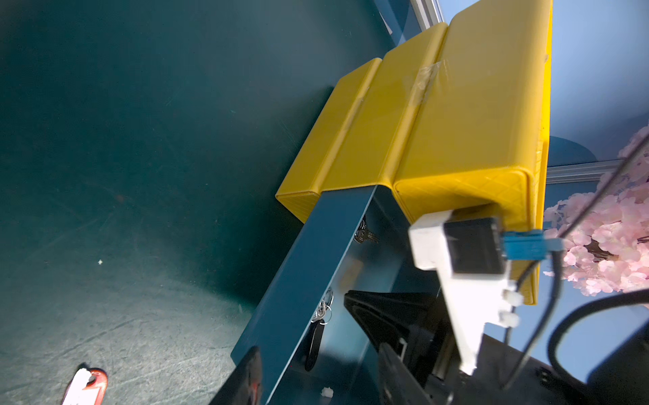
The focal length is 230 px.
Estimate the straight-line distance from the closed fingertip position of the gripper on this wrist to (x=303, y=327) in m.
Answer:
0.048

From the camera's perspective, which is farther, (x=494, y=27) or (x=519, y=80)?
(x=494, y=27)

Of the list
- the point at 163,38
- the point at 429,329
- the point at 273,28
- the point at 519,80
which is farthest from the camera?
the point at 273,28

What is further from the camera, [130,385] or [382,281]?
[382,281]

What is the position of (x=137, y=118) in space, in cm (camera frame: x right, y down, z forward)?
(-14.2, -7.0, 17.6)

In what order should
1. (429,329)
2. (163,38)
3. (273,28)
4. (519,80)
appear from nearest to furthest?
(519,80)
(429,329)
(163,38)
(273,28)

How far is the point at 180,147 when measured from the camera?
7.75 inches

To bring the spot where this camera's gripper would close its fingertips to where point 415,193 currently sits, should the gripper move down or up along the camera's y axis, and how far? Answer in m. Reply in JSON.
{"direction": "up", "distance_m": 0.064}

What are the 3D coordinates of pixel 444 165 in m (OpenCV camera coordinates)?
(0.074, -0.028, 0.136)

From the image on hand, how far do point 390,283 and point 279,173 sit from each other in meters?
0.196

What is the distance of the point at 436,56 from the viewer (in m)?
0.207

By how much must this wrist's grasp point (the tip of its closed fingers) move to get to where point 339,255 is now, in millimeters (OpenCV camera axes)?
(12, -25, 56)

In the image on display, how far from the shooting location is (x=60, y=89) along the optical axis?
0.149 m

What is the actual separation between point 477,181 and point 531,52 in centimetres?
9.1

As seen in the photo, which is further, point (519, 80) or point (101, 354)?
point (101, 354)

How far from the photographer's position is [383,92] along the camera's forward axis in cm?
21.8

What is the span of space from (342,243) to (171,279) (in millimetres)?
153

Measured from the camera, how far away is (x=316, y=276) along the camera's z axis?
15.4 centimetres

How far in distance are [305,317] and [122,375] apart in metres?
0.157

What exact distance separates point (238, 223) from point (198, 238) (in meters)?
0.040

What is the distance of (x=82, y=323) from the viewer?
0.520 ft

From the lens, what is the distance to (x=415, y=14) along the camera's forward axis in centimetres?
38.2

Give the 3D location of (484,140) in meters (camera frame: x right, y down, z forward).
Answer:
(0.093, -0.040, 0.128)

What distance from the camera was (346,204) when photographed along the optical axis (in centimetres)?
17.2

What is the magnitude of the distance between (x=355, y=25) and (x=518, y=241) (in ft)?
1.233

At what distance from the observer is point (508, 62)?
14.7cm

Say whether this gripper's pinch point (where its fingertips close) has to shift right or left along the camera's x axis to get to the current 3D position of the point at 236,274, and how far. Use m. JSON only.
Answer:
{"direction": "left", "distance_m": 0.087}
